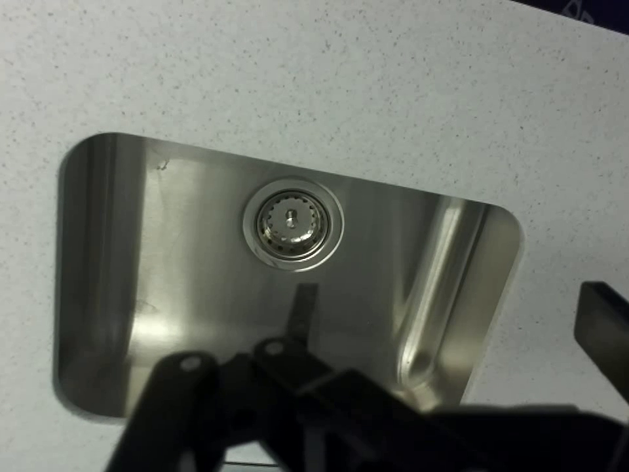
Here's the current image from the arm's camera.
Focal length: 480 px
Query: How far is the surface at [617, 112] from where the picture was taken? Give it in inches. Reply in plain English.
Result: Estimated at 14.8 inches.
Query: How far is the surface at [187, 54] from where the picture was taken? Give it in inches. Reply in plain English.
Result: Estimated at 13.5 inches.
Query: How far is the surface at [54, 257] from where the picture was taken? Give it in inches. Reply in plain English.
Result: Estimated at 15.4 inches.
Query: How far is the surface at [276, 108] from where the picture was taken? Give it in inches. Reply in plain English.
Result: Estimated at 14.1 inches.
Query: How far is the surface at [139, 22] from where the picture was taken? Give it in inches. Reply in plain English.
Result: Estimated at 13.1 inches.
Query: How far is the surface at [44, 231] from where the picture was taken? Give it in inches. Reply in plain English.
Result: Estimated at 15.1 inches.
Query: how far apart the surface at [54, 257] and the surface at [449, 40]
Give it in inches. Reply in plain English.
Result: Around 13.5 inches.
